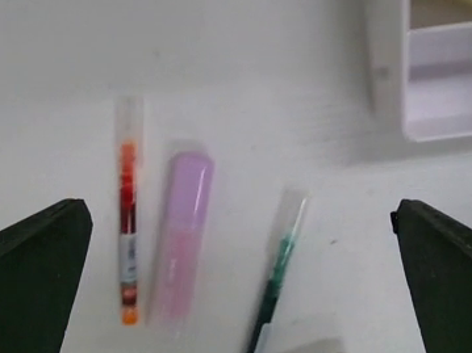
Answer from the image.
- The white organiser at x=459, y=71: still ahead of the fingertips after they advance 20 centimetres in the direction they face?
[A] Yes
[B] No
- B
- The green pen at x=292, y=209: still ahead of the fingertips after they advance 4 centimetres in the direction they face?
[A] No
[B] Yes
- B
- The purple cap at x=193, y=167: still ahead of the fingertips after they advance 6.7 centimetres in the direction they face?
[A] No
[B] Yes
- B
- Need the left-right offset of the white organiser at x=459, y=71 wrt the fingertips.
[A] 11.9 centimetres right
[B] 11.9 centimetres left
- A
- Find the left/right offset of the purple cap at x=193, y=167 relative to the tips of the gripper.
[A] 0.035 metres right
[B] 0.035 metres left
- B
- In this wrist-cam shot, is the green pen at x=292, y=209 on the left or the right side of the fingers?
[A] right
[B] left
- A
